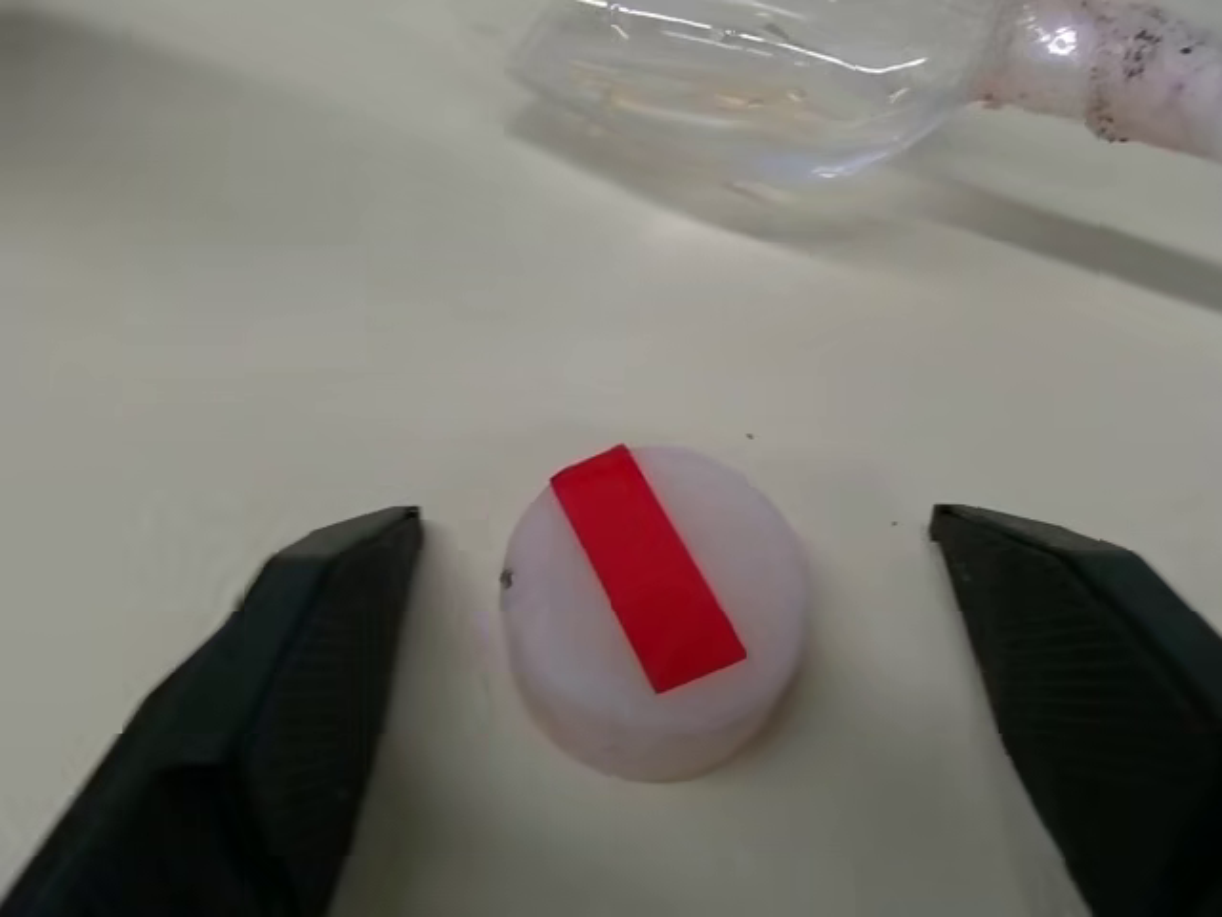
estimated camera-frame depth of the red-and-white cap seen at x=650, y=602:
8 cm
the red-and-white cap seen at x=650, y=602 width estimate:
3 cm
